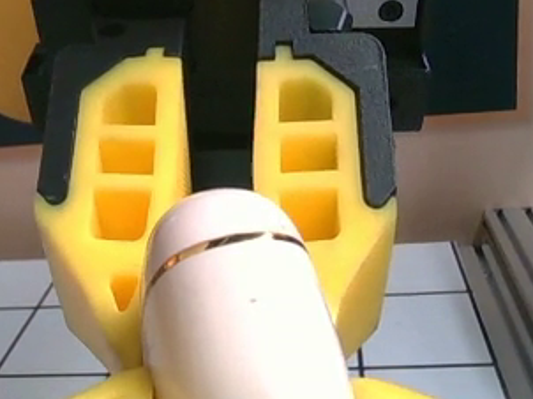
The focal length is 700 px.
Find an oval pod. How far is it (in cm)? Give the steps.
Position in the image: (244, 359)
Opposite edges: (157, 398), (345, 360)
Size in the image = √((345 − 157)² + (398 − 360)²) = 192 px
Physical size ≈ 2.1 cm
Distance = focal length × physical size / size in the image = 700 × 2.1 / 192 = 7.7 cm
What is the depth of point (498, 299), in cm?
61.5
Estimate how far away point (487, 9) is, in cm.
67.7
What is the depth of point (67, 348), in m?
0.599
